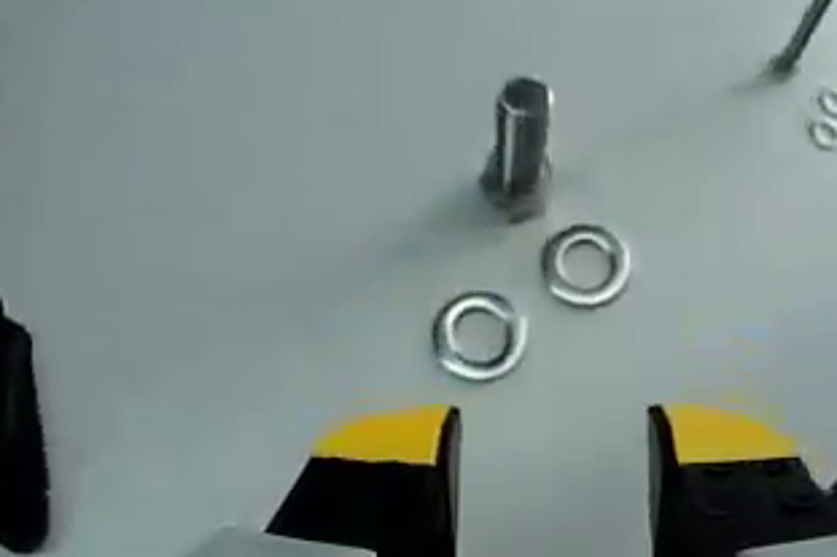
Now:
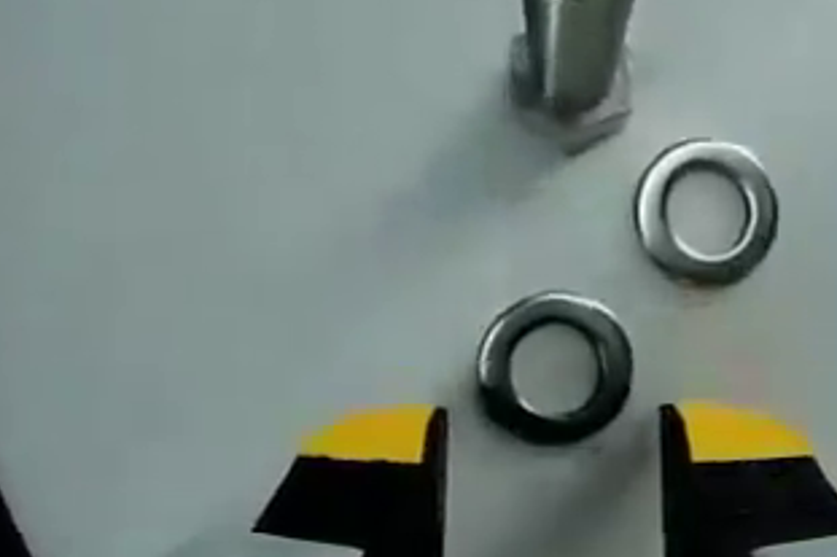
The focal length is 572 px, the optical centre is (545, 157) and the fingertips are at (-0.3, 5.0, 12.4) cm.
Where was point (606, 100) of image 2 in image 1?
[533, 193]
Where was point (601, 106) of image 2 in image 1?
[530, 195]
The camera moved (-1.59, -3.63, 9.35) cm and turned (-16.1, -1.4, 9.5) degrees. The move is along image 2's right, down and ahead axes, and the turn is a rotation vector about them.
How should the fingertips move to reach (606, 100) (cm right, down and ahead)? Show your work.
Same point in image 1: (533, 193)
Lens distortion: small
Corrected for the turn = (533, 193) rotated by (16.1, 1.4, -9.5) degrees = (540, 31)
Disparity in y = 31 - 100 = -69 px
Pixels from centre = 31 - 157 = -126 px
Depth = (focal length × move down - pixels from centre × move ahead) / disparity = (572 × (-3.63) - (-126) × 9.35) / (-69) = (-2076.36 - (-1178.1)) / (-69) = -898.26 / (-69) = 13.0 cm
Right of the camera = (x - centre x) × depth / focal length = (606 - 545) × 13.0 / 572 = 1.4 cm
Down from the camera = (y - centre y) × depth / focal length = (100 - 157) × 13.0 / 572 = -1.3 cm
From the fingertips = (right, down, depth) - fingertips = (1.4, -1.3, 13.0) - (-0.3, 5.0, 12.4) = (1.7, -6.3, 0.6) cm
Between the fingers? no
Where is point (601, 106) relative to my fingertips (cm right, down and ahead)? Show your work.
Same point in image 1: (530, 195)
Lens distortion: small
Corrected for the turn = (530, 195) rotated by (16.1, 1.4, -9.5) degrees = (537, 34)
Disparity in y = 34 - 106 = -72 px
Pixels from centre = 34 - 157 = -123 px
Depth = (focal length × move down - pixels from centre × move ahead) / disparity = (572 × (-3.63) - (-123) × 9.35) / (-72) = (-2076.36 - (-1150.05)) / (-72) = -926.31 / (-72) = 12.9 cm
Right of the camera = (x - centre x) × depth / focal length = (601 - 545) × 12.9 / 572 = 1.3 cm
Down from the camera = (y - centre y) × depth / focal length = (106 - 157) × 12.9 / 572 = -1.2 cm
From the fingertips = (right, down, depth) - fingertips = (1.3, -1.2, 12.9) - (-0.3, 5.0, 12.4) = (1.6, -6.2, 0.5) cm
Between the fingers? no
